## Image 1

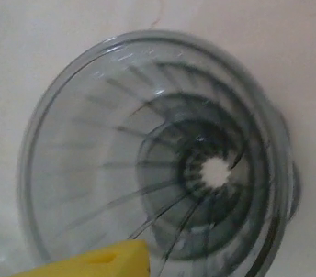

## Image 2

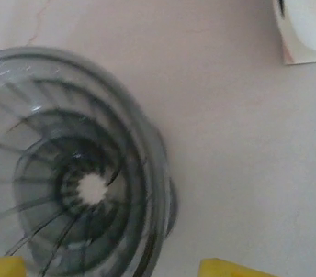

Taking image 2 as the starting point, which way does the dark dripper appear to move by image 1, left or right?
Right.
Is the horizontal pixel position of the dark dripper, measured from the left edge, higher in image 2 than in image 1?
No.
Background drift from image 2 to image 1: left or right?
Right.
